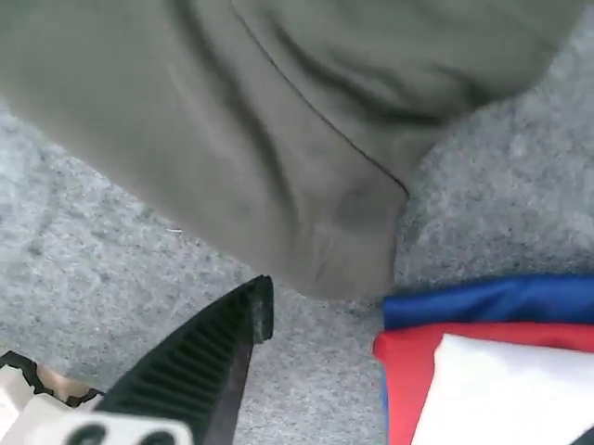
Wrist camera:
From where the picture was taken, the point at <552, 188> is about 181 mm away.
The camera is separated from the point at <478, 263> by 201 mm.
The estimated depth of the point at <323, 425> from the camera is 260 mm.
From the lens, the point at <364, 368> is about 237 mm away.
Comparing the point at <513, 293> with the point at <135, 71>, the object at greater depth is the point at <513, 293>.
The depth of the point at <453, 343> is 156 mm.
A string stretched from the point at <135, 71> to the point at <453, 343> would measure 162 mm.
